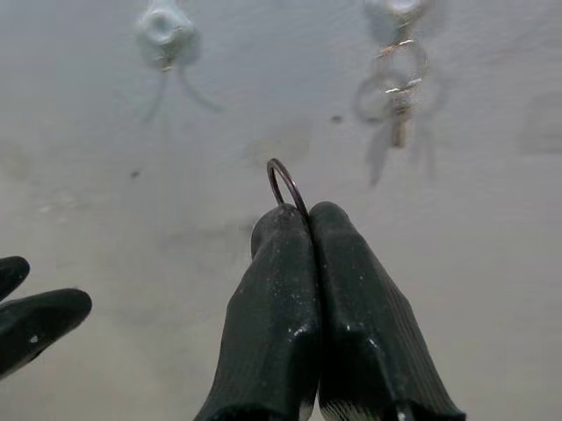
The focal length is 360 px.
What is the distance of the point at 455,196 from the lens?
0.351 m

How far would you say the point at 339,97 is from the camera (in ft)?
1.089

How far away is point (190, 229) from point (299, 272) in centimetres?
38.2

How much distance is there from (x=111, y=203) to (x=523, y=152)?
450 millimetres

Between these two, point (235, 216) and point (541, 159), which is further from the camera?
point (235, 216)

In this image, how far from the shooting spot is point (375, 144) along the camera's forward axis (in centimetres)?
34.4

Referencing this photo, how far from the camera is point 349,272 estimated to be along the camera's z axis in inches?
2.60

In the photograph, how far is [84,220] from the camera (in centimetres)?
45.7

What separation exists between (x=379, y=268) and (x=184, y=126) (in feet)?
1.121

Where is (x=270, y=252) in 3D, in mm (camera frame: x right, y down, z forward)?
(-2, 9, 71)

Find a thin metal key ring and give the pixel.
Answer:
(289, 181)

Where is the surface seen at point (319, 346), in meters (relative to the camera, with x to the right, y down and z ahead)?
(0.007, 0.024, 0.059)

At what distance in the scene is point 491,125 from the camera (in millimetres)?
319

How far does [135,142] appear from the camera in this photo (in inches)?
15.55

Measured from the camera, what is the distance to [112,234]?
45.8 centimetres

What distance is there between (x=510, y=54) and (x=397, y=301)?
32.1cm

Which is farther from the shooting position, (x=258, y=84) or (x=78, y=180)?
(x=78, y=180)
